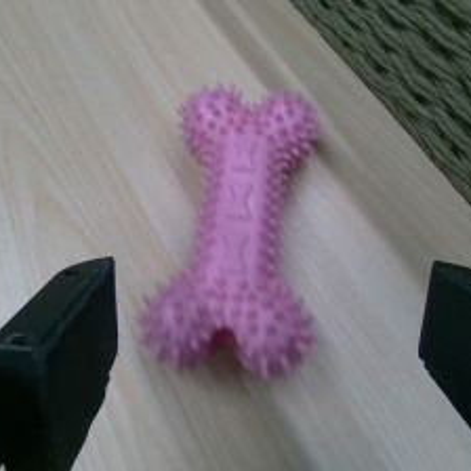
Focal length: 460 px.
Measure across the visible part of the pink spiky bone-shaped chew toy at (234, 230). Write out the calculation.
True size: about 9.4 cm
Edges: (226, 340), (244, 105)
Apparent size = sqrt((244 - 226)^2 + (340 - 105)^2) = 236 px
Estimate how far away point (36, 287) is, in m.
0.183
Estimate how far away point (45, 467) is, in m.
0.068
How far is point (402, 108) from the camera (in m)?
0.209
